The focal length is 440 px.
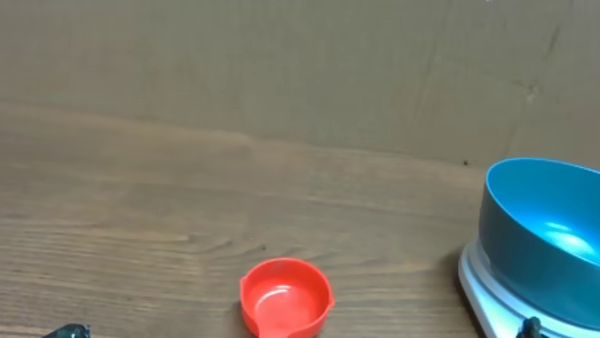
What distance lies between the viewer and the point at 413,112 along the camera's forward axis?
0.60 meters

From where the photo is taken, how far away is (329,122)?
2.004 ft

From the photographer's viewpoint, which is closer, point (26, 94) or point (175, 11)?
point (175, 11)

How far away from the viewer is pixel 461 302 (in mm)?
360

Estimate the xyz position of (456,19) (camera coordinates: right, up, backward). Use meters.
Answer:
(0.194, 0.185, -0.544)

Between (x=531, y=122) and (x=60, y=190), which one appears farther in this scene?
(x=531, y=122)

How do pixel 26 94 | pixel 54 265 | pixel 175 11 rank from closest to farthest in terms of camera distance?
1. pixel 54 265
2. pixel 175 11
3. pixel 26 94

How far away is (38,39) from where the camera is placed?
1.860ft

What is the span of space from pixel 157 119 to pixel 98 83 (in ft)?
0.29

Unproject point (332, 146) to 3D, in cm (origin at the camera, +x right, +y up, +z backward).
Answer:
(4.5, 3.1, -61.6)

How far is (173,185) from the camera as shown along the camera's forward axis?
47.0cm

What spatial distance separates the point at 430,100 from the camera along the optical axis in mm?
593

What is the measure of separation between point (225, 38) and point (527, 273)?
43.7 cm

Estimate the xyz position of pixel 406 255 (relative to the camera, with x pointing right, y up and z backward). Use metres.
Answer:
(0.103, -0.083, -0.410)

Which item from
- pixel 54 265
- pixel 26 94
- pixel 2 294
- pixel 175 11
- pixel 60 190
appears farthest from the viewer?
pixel 26 94

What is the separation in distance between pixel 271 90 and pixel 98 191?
260 millimetres

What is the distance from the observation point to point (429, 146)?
0.62 m

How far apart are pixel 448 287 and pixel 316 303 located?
0.14 metres

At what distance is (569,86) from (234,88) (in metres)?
0.45

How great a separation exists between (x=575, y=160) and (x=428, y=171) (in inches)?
9.27

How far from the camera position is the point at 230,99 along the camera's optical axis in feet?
1.96

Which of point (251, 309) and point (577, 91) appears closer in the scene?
point (251, 309)

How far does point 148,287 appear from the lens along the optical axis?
329 mm
